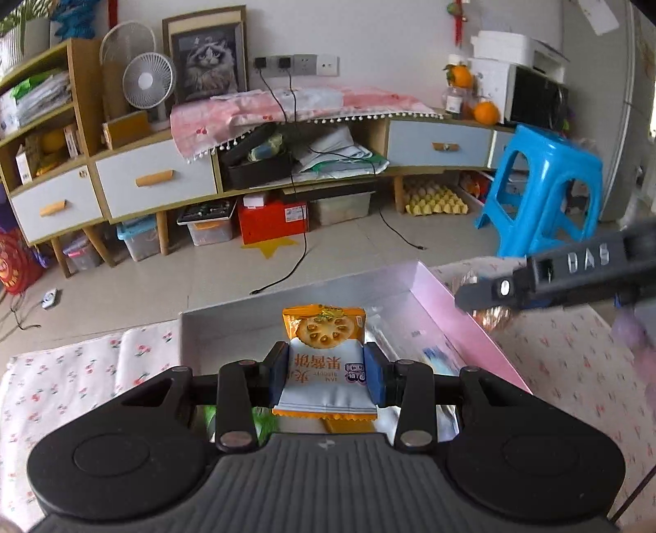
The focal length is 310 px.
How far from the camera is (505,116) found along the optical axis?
91.0 centimetres

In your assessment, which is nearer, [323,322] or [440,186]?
[323,322]

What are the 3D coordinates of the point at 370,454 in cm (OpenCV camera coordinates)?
(0.9, 3.5, 5.4)

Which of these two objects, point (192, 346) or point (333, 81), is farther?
point (333, 81)

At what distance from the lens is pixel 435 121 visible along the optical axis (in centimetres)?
89.5

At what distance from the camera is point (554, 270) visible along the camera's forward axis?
99mm

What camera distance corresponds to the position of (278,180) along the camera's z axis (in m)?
0.886

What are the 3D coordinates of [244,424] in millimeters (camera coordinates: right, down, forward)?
(-19, 34, 65)

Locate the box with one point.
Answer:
(459,324)

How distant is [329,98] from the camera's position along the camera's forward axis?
2.692 feet

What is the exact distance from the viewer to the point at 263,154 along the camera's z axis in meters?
0.795

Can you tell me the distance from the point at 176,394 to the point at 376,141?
1029 mm

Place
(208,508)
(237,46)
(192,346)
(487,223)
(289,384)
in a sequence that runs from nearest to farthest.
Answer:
(208,508), (289,384), (192,346), (237,46), (487,223)

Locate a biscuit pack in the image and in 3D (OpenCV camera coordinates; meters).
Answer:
[325, 361], at (0.000, 0.040, 0.144)

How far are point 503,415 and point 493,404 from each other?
1.8 cm

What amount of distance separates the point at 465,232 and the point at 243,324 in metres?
1.011

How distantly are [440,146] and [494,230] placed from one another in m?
0.405

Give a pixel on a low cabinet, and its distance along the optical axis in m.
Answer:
(164,181), 0.768 m

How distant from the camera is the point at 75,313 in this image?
0.734 meters

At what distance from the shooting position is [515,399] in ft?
0.234

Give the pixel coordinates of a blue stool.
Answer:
[545,189]
